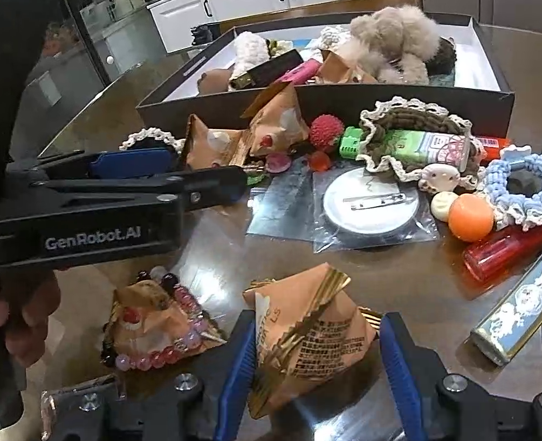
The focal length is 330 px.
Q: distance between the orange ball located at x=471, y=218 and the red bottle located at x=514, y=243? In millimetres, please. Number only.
27

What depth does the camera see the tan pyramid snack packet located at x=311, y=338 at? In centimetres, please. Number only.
9.3

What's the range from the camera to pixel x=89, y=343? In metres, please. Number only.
0.180

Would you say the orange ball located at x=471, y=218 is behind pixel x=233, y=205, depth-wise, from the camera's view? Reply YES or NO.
NO.

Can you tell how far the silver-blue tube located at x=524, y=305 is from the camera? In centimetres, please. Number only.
10.8

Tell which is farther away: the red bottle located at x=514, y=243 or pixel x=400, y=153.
pixel x=400, y=153

